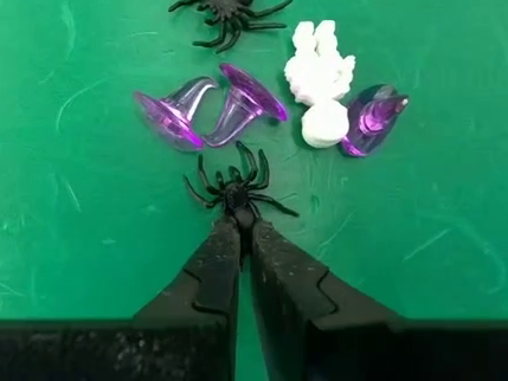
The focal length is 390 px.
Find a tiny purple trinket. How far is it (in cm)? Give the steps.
Location: (378, 104)
Endpoints: (350, 107), (388, 133)
Apparent size = sqrt((388 - 350)^2 + (133 - 107)^2) = 46 px
Physical size ≈ 1.4 cm
Depth = focal length * physical size / apparent size = 390 * 1.4 / 46 = 11.9 cm
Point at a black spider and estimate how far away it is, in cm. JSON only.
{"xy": [225, 0], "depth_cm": 11.3}
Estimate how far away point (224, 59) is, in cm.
11.4
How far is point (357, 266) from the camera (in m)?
0.111
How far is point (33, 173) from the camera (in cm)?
10.9
